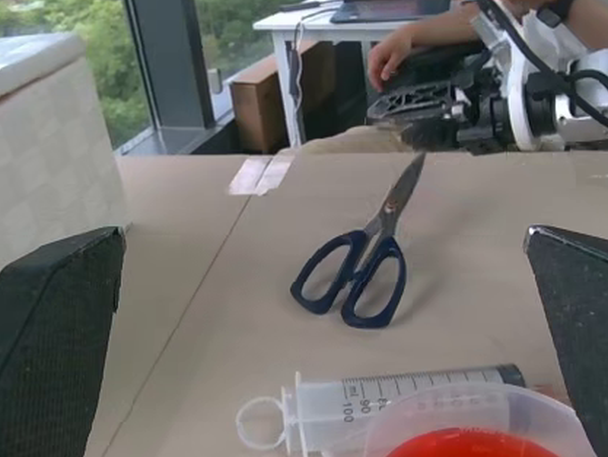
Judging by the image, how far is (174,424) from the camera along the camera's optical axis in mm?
343

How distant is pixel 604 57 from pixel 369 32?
0.75 m

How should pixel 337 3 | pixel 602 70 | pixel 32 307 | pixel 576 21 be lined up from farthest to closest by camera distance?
pixel 337 3, pixel 576 21, pixel 602 70, pixel 32 307

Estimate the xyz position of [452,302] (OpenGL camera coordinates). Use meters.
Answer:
(0.105, -0.053, -0.418)

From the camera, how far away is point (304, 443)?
322 mm

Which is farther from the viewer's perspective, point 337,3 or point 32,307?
point 337,3

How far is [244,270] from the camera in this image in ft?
1.58

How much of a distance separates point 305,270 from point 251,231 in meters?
0.10

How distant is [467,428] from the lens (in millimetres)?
237

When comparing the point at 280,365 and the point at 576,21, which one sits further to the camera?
the point at 576,21

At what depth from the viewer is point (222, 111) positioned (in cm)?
122.2

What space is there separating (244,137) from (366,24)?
33.6 centimetres

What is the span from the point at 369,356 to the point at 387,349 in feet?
0.04

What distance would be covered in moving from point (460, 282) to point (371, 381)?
0.422 feet

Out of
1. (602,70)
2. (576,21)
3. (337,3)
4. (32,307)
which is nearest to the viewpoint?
(32,307)

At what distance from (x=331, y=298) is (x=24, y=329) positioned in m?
0.37

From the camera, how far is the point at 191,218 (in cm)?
57.4

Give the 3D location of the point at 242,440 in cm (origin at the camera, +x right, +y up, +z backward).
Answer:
(-3.5, -12.0, -32.8)

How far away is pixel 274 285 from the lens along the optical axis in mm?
458

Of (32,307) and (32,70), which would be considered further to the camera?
(32,70)

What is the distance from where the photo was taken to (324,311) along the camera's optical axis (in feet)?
1.38

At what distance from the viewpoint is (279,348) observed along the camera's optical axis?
0.40m

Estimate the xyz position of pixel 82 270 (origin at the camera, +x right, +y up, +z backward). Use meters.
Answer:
(-0.031, -0.006, -0.080)
